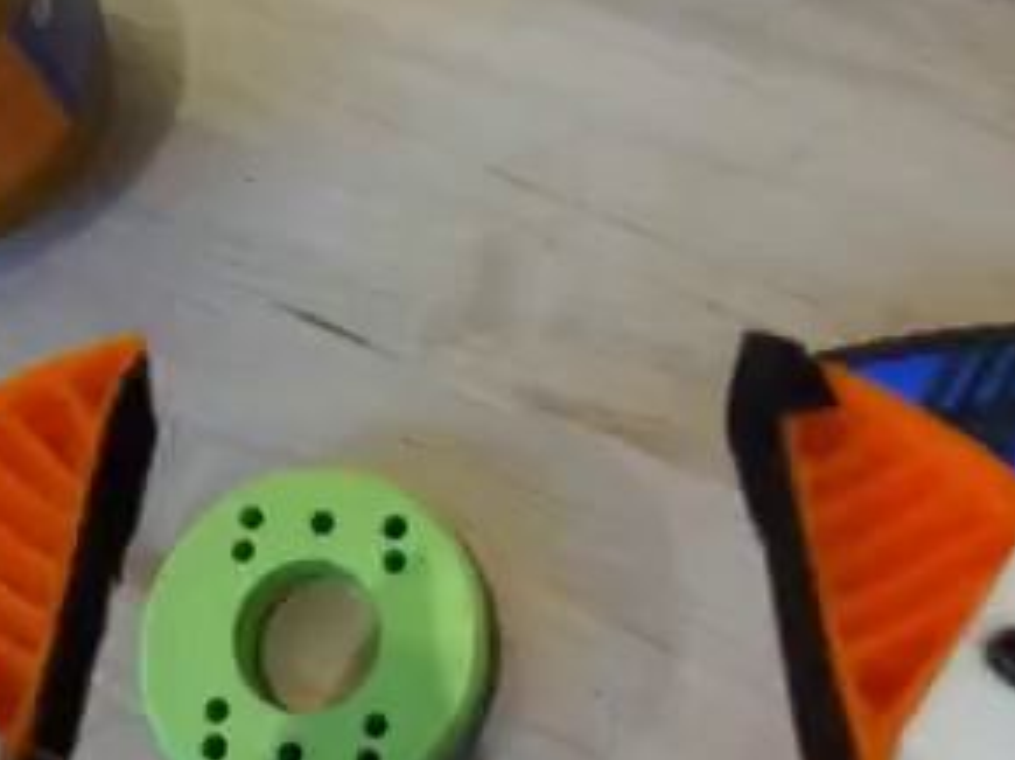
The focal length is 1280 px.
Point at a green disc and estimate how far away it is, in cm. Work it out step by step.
Location: (316, 523)
Edges: (145, 632), (491, 632)
Apparent span = 491 - 145 = 346 px
True span: about 8.8 cm
Distance = focal length * true span / apparent span = 1280 * 8.8 / 346 = 32.6 cm
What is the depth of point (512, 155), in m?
0.39
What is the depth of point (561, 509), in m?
0.34
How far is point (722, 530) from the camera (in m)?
0.33
